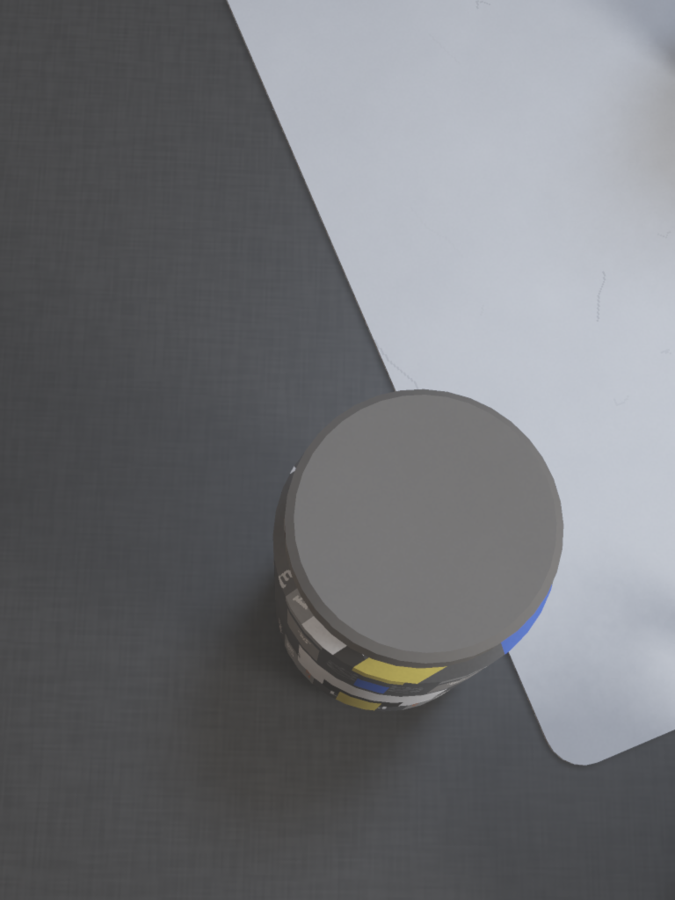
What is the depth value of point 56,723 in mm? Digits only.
370
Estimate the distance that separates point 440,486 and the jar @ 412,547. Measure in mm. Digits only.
15
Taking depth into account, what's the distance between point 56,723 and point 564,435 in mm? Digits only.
185
